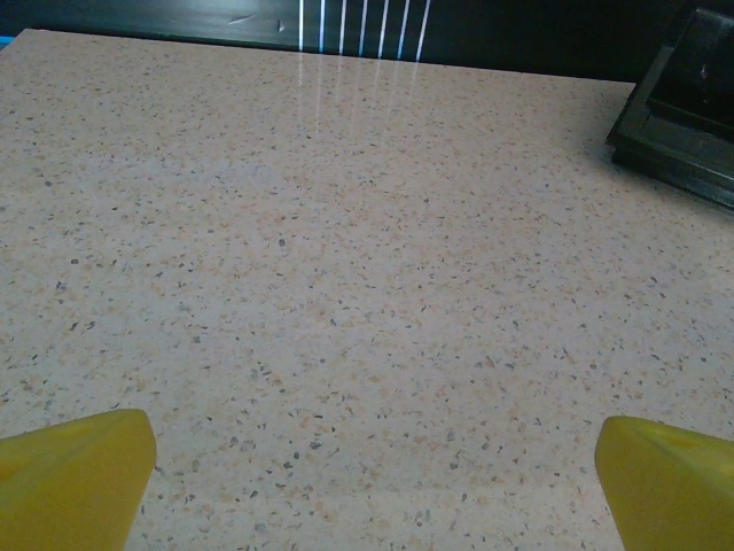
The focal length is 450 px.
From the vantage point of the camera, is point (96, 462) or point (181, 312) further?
point (181, 312)

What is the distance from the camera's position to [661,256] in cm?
26.8

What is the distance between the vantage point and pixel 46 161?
0.858ft

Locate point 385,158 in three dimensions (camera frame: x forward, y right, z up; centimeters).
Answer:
(30.3, 1.3, 7.9)

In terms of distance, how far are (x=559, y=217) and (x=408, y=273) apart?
117 mm

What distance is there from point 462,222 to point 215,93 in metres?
0.21

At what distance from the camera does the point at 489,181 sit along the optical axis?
0.983 feet

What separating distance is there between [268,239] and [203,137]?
0.11 metres

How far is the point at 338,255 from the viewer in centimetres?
23.7

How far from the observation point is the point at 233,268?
223 millimetres

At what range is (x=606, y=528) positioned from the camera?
6.32 inches

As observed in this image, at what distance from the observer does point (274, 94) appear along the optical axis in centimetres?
34.5

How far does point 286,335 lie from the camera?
20.0 centimetres

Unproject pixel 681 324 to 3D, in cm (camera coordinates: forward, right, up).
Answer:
(23.3, 16.6, -2.6)

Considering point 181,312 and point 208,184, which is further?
point 208,184

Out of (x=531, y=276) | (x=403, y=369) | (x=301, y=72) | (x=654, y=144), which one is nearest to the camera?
(x=403, y=369)

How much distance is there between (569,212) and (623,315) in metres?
0.08
